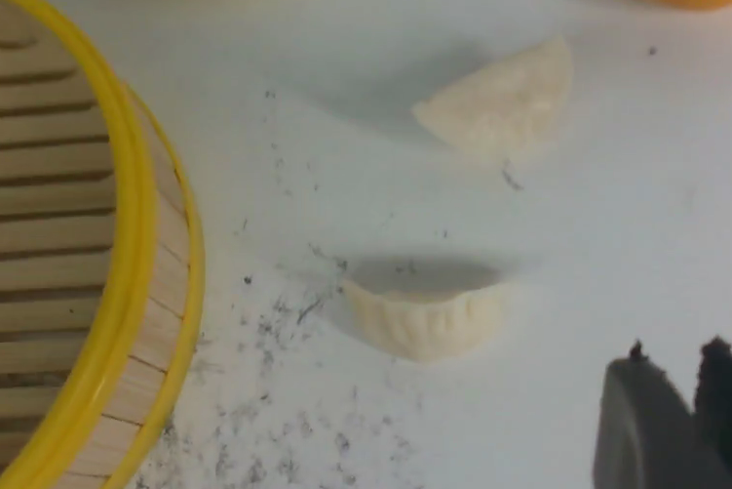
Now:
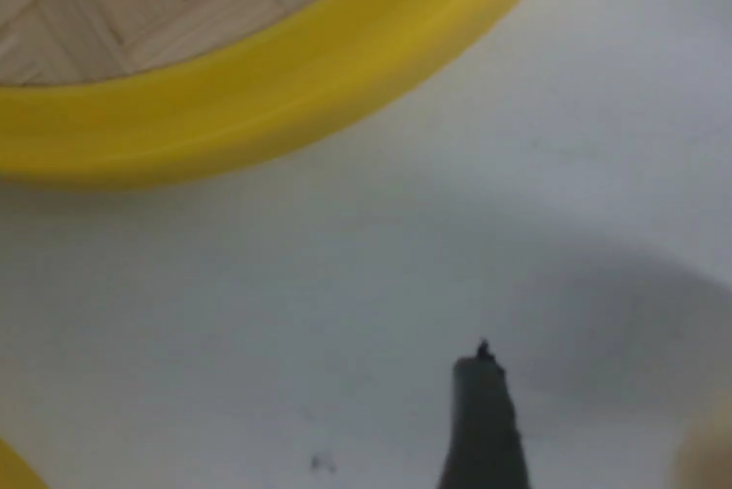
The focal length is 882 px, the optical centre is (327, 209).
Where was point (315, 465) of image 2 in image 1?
[267, 95]
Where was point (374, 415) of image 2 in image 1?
[297, 80]
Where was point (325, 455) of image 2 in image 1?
[271, 90]
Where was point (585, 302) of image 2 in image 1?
[387, 39]
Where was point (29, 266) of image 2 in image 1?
[144, 22]
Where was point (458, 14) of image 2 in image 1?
out of view
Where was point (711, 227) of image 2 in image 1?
[436, 14]
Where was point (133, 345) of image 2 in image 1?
[192, 54]
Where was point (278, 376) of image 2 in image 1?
[257, 66]
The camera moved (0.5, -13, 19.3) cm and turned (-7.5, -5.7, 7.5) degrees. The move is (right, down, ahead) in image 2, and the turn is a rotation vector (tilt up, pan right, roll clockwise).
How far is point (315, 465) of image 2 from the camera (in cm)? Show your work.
Match in image 1: (267, 95)
Lens distortion: small
Corrected for the turn = (267, 95) rotated by (7.5, 5.7, -7.5) degrees = (332, -21)
Shift in y = -21 - 465 = -486 px
Pixels from centre = -21 - 209 = -230 px
Depth = (focal length × move down - pixels from centre × move ahead) / shift = (882 × (-13) - (-230) × 19.3) / (-486) = (-11466 - (-4439)) / (-486) = -7027 / (-486) = 14.5 cm
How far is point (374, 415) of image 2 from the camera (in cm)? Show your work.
Match in image 1: (297, 80)
Lens distortion: small
Corrected for the turn = (297, 80) rotated by (7.5, 5.7, -7.5) degrees = (360, -41)
Shift in y = -41 - 415 = -456 px
Pixels from centre = -41 - 209 = -250 px
Depth = (focal length × move down - pixels from centre × move ahead) / shift = (882 × (-13) - (-250) × 19.3) / (-456) = (-11466 - (-4825)) / (-456) = -6641 / (-456) = 14.6 cm
